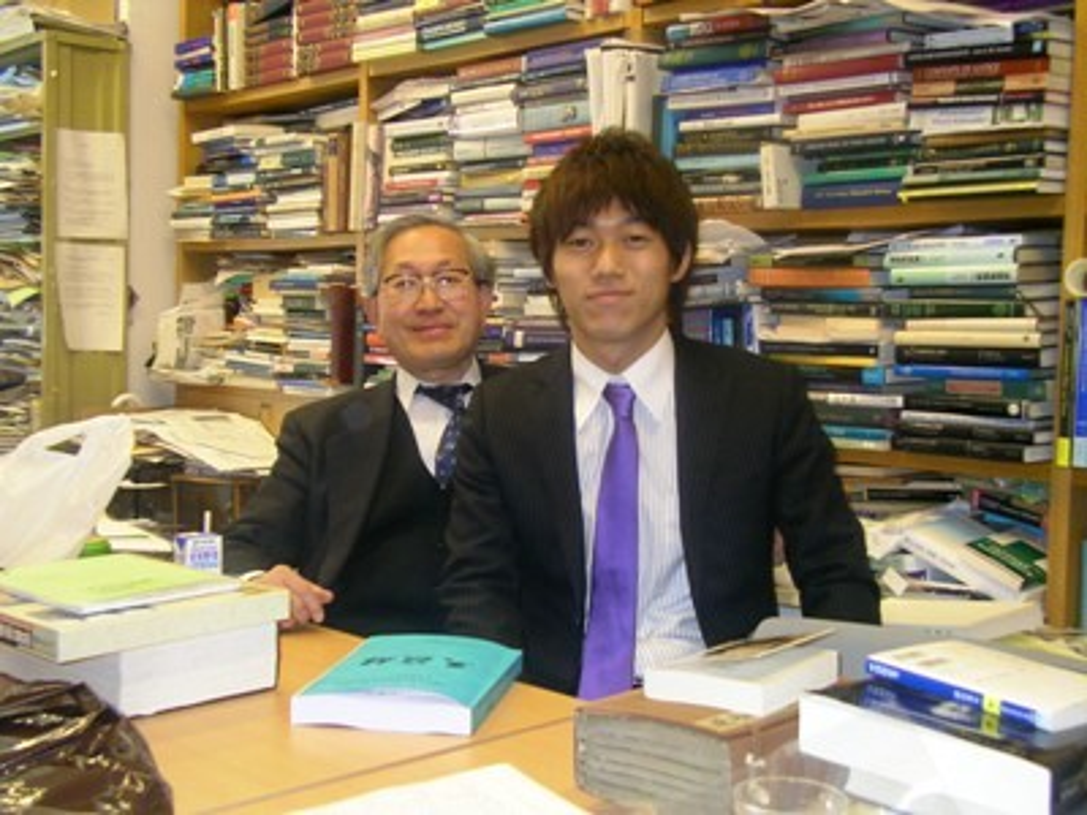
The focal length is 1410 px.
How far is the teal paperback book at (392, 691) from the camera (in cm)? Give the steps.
Opposite edges: (307, 683), (504, 695)
Actual size ≈ 21.3 cm
Apparent size = √((504 − 307)² + (695 − 683)²) = 197 px
Depth = focal length × actual size ÷ apparent size = 1410 × 21.3 ÷ 197 = 152.5 cm
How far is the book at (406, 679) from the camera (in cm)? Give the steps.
Opposite edges: (307, 683), (504, 695)
Actual size ≈ 21.3 cm
Apparent size = √((504 − 307)² + (695 − 683)²) = 197 px
Depth = focal length × actual size ÷ apparent size = 1410 × 21.3 ÷ 197 = 152.5 cm
